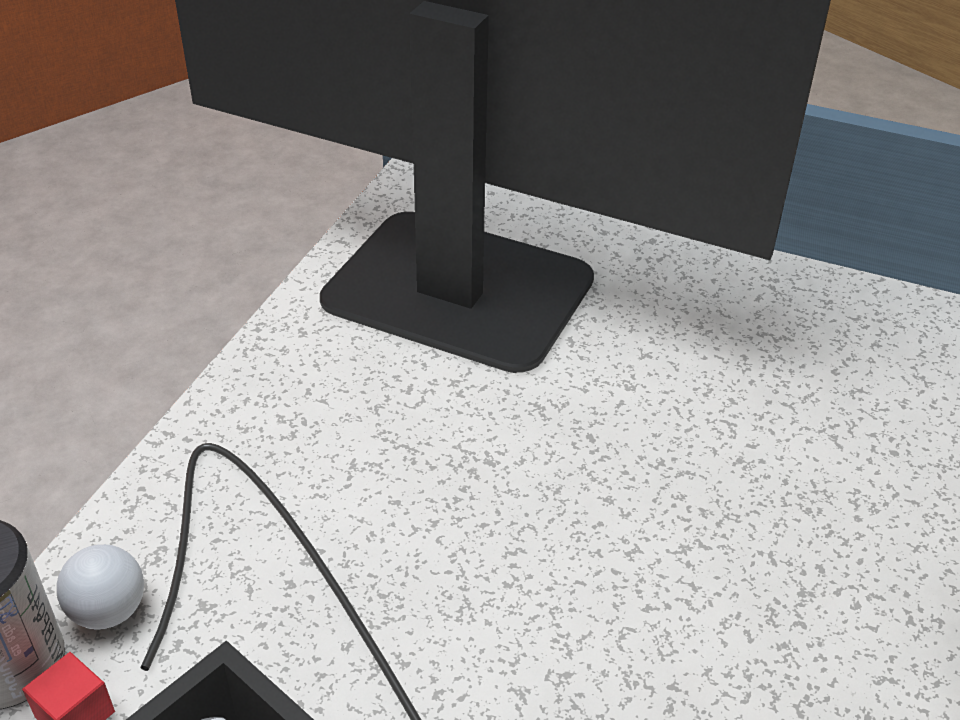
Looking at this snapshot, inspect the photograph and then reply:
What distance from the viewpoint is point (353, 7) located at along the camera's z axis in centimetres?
92.7

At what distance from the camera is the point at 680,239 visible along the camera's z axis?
1.140m

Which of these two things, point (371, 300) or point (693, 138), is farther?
point (371, 300)

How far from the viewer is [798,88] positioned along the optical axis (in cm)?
80.6

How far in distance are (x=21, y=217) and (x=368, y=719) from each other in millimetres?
2208

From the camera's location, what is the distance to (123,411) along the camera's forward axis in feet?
7.144

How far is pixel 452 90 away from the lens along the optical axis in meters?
0.902

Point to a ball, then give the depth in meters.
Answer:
(100, 586), 0.757 meters

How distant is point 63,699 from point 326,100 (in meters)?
0.535

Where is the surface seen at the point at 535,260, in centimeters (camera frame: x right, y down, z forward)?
(5.3, -9.4, 109.5)

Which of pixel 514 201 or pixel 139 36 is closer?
pixel 514 201

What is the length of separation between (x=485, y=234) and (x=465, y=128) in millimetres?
216

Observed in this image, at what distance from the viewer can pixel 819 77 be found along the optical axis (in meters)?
3.192

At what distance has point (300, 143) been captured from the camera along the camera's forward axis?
2.897 meters

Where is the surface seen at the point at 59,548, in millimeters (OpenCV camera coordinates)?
(-307, 138, 843)

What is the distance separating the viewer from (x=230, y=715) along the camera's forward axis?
720 millimetres

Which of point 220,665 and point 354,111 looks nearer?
point 220,665

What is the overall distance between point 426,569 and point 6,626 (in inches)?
11.13
